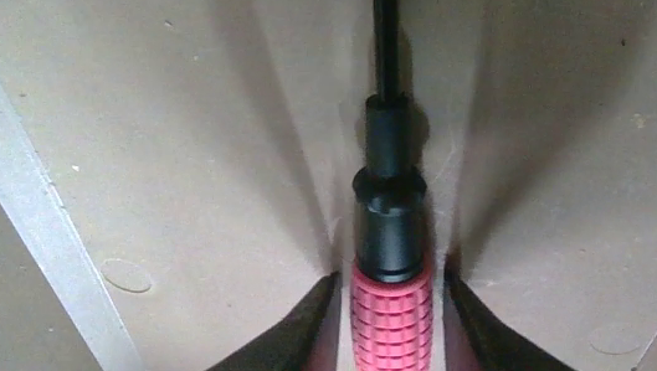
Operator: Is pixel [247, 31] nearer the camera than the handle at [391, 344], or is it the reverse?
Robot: pixel [247, 31]
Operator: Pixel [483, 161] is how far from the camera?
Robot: 11.9 centimeters
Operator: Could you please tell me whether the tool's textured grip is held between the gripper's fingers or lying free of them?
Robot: The textured grip is positioned between the gripper's two fingers.
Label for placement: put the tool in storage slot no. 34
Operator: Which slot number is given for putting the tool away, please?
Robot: Slot no. 34
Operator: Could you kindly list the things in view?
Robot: Screwdriver-like tool, two gripper fingers, beige-grey surface, pale strip
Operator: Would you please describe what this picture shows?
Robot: A screwdriver-like tool with a black shaft and collar and a pinkish-red textured handle sits between two dark gripper fingers, above a scuffed beige-grey surface.
